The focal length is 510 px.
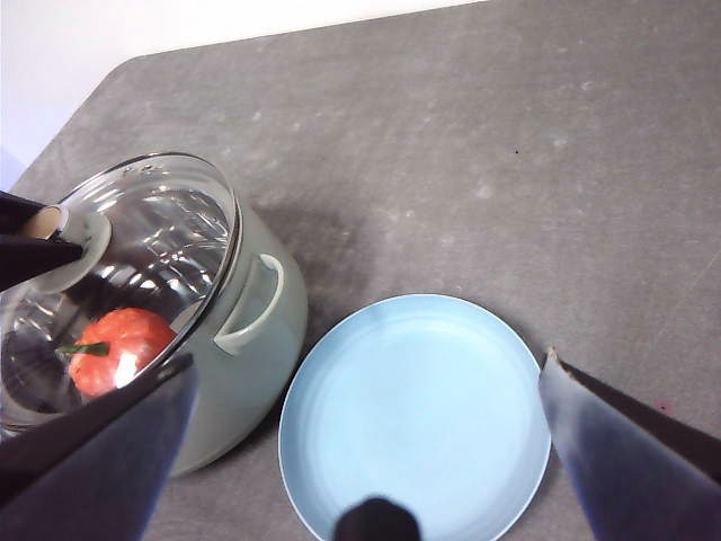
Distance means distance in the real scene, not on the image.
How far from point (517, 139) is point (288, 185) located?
26.2cm

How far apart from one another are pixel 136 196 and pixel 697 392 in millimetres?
469

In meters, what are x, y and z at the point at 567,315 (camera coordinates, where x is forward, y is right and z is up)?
(0.395, 0.153, -0.036)

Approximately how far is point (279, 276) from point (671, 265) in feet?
0.967

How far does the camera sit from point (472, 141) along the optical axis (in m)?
0.540

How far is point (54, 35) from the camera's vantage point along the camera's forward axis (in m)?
0.982

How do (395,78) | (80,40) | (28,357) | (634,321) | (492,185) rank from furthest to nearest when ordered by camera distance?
(80,40)
(395,78)
(492,185)
(28,357)
(634,321)

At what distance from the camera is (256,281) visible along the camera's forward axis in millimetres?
365

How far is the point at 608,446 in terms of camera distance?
0.330ft

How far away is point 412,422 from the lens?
1.266ft

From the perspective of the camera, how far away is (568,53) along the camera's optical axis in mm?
567

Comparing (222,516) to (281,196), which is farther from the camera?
(281,196)

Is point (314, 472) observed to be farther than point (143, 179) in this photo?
No

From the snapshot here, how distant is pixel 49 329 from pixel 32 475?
42.7 centimetres

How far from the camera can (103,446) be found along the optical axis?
0.293ft

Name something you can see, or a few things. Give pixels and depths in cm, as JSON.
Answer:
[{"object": "plate", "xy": [416, 416], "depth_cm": 38.7}, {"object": "lid", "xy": [158, 236], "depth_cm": 48.1}, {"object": "orange-red pumpkin", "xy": [122, 347], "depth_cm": 38.5}, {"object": "steamer", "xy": [255, 338], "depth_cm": 34.1}]

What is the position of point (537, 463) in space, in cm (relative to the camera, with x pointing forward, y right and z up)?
(32.6, 10.7, -12.5)

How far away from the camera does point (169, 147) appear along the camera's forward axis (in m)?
0.742
